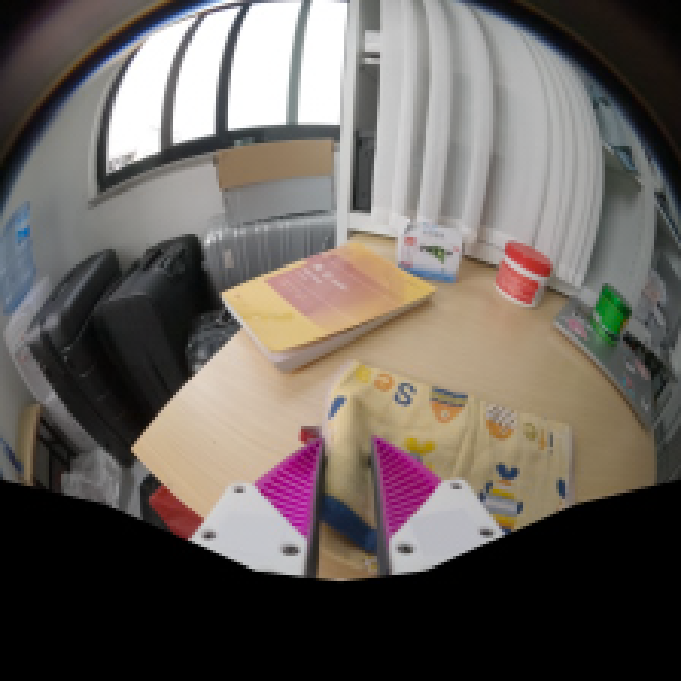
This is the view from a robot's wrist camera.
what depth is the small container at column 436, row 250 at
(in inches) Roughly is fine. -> 15 inches from the camera.
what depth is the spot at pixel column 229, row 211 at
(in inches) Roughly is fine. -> 25 inches from the camera.
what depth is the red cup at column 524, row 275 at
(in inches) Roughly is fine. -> 14 inches from the camera.
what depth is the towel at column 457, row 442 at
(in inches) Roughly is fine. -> 7 inches from the camera.
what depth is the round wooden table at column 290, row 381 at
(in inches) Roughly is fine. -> 10 inches from the camera.
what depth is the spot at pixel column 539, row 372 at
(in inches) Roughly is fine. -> 10 inches from the camera.
